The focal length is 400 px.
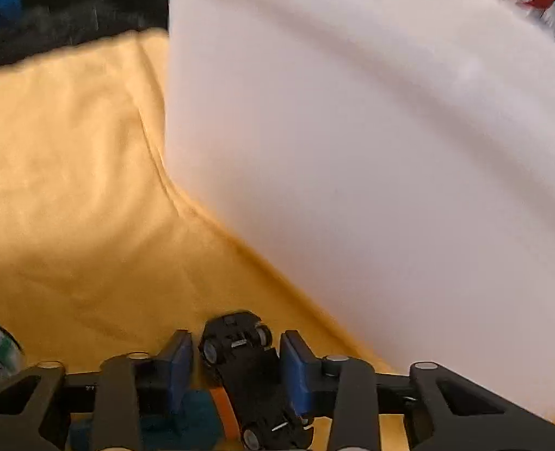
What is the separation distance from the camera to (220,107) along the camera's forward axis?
0.159 m

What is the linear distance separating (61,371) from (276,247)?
0.120 metres

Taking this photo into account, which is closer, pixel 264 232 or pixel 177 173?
pixel 264 232

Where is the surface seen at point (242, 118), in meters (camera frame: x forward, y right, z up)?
(0.154, -0.013, 0.042)

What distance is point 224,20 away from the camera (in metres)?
0.129

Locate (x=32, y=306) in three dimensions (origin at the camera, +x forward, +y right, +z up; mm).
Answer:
(147, -103, -34)

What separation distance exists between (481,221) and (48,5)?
2.697ft

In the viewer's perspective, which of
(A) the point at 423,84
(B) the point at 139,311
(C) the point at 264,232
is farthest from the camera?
(C) the point at 264,232

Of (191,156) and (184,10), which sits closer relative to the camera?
(184,10)

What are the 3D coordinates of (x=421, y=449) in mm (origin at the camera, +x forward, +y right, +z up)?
(57, 25, -36)

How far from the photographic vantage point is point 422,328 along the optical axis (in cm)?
15.2

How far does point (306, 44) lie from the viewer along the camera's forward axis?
0.114 metres

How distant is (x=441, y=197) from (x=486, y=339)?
0.196 feet

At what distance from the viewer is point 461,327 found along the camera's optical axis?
13.8cm

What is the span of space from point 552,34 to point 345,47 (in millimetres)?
477

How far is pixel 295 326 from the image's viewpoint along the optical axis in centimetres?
17.6

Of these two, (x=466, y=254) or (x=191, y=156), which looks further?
(x=191, y=156)

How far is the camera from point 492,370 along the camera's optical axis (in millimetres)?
138

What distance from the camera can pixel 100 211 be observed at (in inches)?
7.28

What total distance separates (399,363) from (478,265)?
0.072 m

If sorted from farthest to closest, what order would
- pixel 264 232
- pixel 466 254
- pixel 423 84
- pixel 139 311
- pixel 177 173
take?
pixel 177 173, pixel 264 232, pixel 139 311, pixel 466 254, pixel 423 84

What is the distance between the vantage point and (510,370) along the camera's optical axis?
0.131 metres

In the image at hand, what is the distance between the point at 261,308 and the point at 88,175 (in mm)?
113
